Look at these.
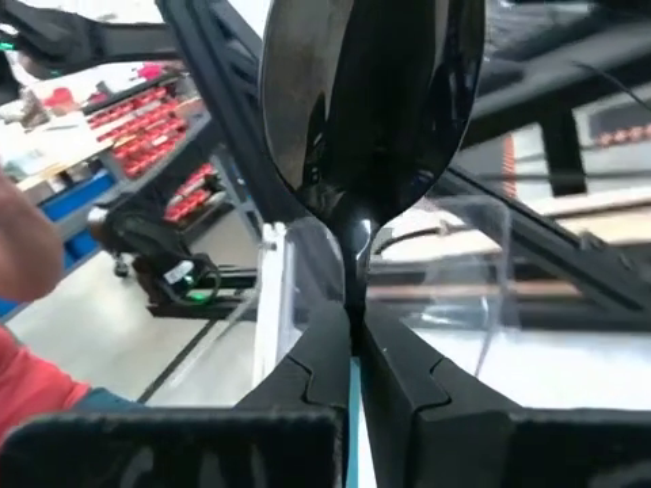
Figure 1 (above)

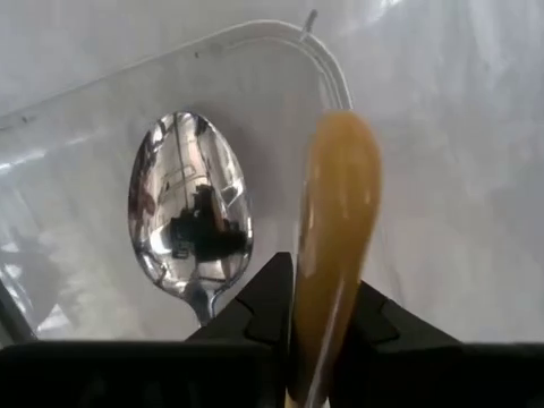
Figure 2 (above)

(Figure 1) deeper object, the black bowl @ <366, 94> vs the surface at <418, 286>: The surface at <418, 286>.
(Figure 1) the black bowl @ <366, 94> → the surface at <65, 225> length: 306.6 cm.
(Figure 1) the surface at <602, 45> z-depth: 54.9 cm.
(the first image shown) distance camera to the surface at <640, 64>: 52.2 cm.
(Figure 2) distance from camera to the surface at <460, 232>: 14.4 cm.
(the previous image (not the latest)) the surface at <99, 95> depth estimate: 293.6 cm.
